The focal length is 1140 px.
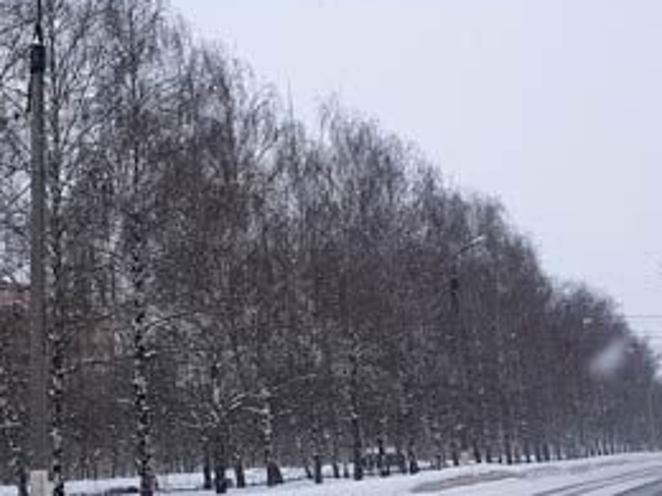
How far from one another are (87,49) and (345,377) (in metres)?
23.2

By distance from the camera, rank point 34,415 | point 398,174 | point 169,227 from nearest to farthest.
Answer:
point 34,415, point 169,227, point 398,174

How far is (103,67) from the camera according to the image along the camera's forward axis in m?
30.1

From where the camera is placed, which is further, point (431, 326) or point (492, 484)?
point (431, 326)

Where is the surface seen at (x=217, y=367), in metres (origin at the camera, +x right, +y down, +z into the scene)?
(-4.08, 4.27, 40.51)

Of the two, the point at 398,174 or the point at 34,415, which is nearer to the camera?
the point at 34,415

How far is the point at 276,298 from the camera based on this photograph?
45.1 metres

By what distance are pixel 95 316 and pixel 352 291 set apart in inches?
684

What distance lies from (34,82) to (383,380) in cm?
3563

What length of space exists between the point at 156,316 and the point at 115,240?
2954mm

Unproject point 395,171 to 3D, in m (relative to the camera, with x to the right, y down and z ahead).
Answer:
(3.14, -3.77, 56.18)

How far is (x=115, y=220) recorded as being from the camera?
33817 millimetres

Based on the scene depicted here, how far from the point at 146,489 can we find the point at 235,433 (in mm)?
20356

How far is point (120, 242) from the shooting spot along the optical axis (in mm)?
34158

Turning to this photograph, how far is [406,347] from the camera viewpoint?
5818 cm

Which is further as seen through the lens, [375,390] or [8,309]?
[375,390]

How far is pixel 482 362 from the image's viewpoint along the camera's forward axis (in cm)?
7475

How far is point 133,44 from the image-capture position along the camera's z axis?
32287 mm

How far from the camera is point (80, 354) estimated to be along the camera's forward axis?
1480 inches

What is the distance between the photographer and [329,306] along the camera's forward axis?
4678 centimetres

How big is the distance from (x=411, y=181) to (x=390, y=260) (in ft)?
28.6

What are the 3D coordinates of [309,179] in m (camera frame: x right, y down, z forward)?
(-0.99, -3.01, 49.62)

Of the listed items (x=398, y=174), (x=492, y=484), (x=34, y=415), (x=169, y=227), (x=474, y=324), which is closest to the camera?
(x=34, y=415)
